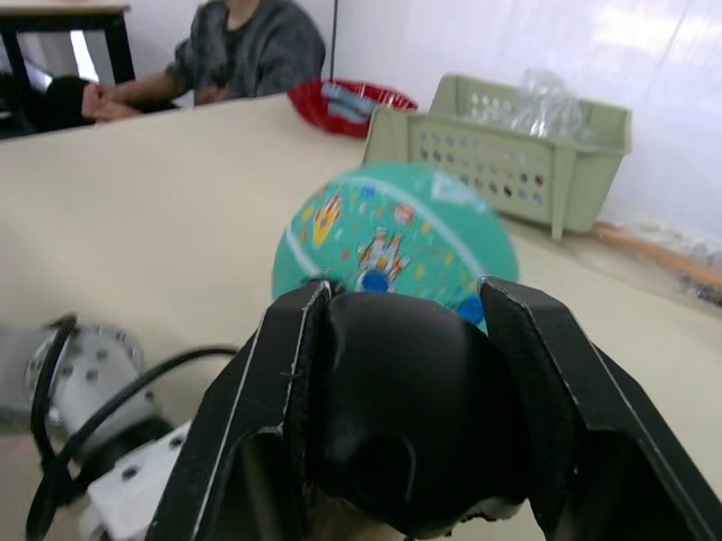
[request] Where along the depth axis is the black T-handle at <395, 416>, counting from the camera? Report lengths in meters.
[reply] 0.064 meters
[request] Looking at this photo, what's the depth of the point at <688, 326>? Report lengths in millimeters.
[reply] 420 millimeters
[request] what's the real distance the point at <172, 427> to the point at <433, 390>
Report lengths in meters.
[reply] 0.220 meters
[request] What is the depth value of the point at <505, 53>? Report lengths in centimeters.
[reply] 74.5 centimeters
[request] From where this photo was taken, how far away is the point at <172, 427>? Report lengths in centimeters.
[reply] 24.2 centimeters
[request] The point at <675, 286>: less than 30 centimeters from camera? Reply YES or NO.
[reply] NO
